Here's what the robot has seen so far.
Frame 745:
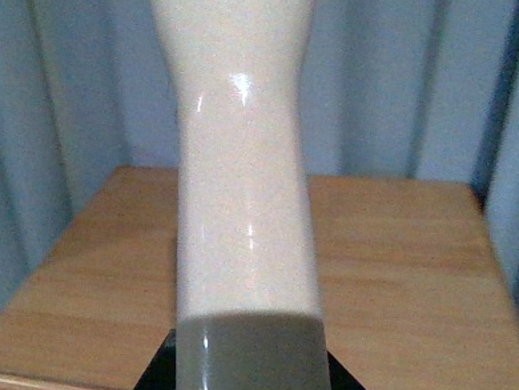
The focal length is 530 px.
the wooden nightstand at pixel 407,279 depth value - 21.7 in.
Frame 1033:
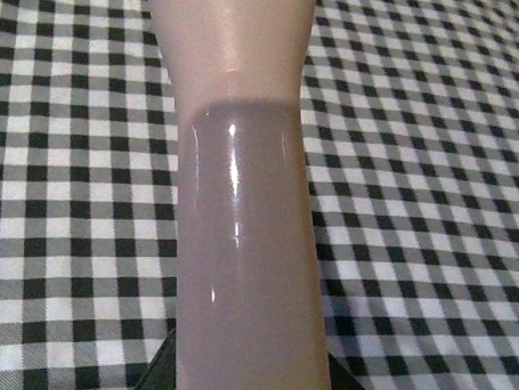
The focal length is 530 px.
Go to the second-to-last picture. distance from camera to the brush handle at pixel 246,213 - 3.3 in.
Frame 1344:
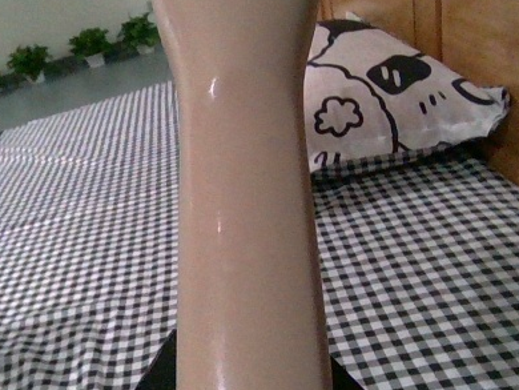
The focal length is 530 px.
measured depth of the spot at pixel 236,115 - 3.8 in.
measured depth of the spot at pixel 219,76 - 3.9 in.
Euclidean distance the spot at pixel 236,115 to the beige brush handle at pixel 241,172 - 0.4 in.
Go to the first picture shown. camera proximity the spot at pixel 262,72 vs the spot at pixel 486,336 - The spot at pixel 262,72.
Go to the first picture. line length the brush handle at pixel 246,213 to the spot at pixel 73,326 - 18.1 in.
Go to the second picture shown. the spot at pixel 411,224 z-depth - 12.2 in.
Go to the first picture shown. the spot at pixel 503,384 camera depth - 17.2 in.
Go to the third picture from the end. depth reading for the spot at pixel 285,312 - 3.0 in.
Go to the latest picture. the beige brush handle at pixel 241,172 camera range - 3.6 in.
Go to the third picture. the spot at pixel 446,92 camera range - 31.4 in.
